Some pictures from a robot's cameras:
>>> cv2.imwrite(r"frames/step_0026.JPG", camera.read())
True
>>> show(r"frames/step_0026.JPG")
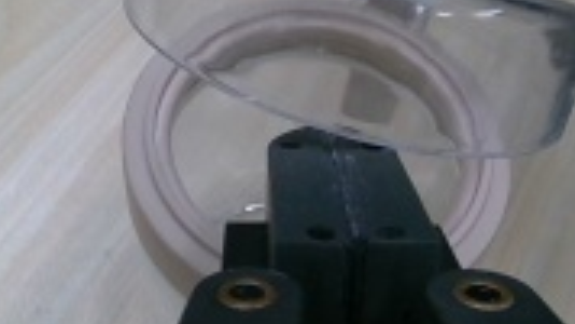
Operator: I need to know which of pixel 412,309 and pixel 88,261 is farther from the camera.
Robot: pixel 88,261
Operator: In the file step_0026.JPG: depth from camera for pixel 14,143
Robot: 0.246 metres
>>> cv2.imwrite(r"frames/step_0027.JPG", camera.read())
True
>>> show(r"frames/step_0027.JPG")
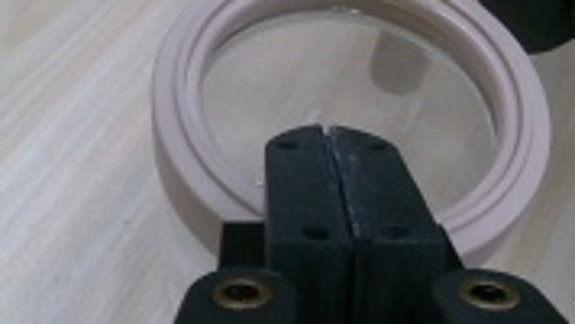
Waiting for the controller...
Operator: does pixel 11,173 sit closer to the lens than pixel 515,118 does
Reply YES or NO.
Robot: NO
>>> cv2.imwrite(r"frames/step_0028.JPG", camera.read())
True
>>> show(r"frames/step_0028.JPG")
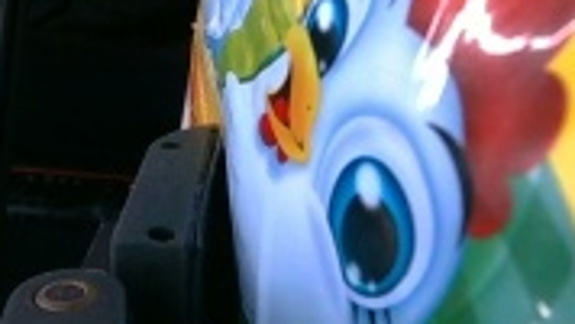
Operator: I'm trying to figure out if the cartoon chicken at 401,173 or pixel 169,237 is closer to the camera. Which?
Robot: the cartoon chicken at 401,173
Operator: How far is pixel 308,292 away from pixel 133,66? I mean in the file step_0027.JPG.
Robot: 0.193 metres
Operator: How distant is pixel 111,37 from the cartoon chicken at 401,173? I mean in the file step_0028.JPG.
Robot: 1.920 metres
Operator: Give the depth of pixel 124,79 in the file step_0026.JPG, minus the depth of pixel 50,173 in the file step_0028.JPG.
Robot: -1.664 metres
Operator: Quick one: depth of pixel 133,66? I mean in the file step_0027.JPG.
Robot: 0.259 metres
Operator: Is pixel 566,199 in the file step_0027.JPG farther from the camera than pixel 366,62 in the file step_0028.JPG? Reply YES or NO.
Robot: YES
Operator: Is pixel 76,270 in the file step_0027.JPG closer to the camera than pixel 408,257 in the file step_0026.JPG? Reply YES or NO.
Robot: NO
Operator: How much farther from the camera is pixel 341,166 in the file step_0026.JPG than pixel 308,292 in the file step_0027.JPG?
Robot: 0.022 metres
